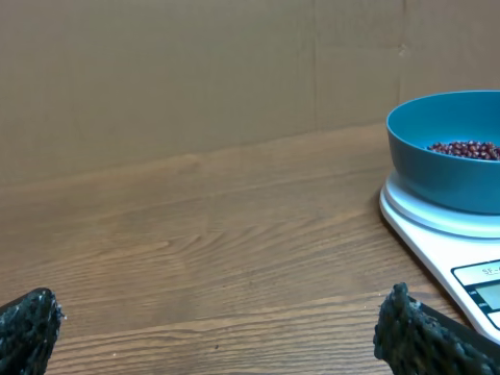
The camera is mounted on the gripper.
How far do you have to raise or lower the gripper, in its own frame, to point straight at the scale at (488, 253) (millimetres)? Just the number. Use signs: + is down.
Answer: 96
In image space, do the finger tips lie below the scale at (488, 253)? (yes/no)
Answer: Yes.
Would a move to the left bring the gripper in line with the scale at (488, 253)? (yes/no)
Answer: No.
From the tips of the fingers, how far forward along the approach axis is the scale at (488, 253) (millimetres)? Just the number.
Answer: 152
